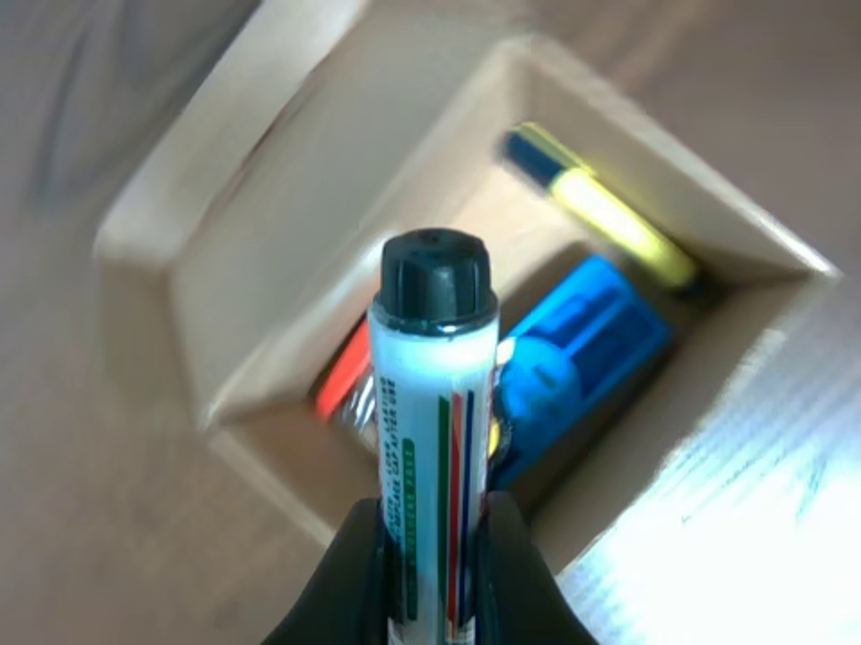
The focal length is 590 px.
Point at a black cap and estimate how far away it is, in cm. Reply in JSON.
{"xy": [438, 296], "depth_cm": 6.2}
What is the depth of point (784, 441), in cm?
28.6
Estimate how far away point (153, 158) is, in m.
0.299
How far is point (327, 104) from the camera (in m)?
0.284
